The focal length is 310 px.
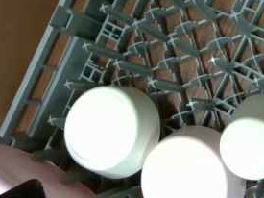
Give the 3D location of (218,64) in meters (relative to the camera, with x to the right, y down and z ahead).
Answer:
(0.107, -0.042, 0.375)

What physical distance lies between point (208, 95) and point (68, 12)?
21.5 cm

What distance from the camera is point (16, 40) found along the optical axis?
49.9cm

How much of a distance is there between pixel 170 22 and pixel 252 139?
0.765 feet

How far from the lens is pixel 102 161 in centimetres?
37.3

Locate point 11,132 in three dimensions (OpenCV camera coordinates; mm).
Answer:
(-158, 44, 459)

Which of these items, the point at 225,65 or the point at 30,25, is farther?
the point at 30,25

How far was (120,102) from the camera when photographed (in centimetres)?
37.1

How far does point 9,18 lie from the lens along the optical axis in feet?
1.56

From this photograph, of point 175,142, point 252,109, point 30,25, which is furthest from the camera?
point 30,25

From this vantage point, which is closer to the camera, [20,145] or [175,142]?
[175,142]

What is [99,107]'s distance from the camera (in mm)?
381

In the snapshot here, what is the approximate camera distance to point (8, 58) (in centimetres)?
50.3

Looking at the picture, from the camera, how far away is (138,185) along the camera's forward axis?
0.44 metres

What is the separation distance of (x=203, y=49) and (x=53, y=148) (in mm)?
273

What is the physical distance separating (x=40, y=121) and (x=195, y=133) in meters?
0.24

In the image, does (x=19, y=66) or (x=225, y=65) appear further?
(x=19, y=66)

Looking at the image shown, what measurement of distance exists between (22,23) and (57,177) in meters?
0.23

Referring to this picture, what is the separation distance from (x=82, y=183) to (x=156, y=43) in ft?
0.70

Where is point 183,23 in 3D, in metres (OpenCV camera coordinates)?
(0.071, -0.103, 0.418)

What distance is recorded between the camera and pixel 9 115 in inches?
17.72

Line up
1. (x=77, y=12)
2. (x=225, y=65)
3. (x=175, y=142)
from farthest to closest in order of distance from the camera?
(x=77, y=12)
(x=225, y=65)
(x=175, y=142)

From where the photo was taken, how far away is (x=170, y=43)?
43.0 centimetres
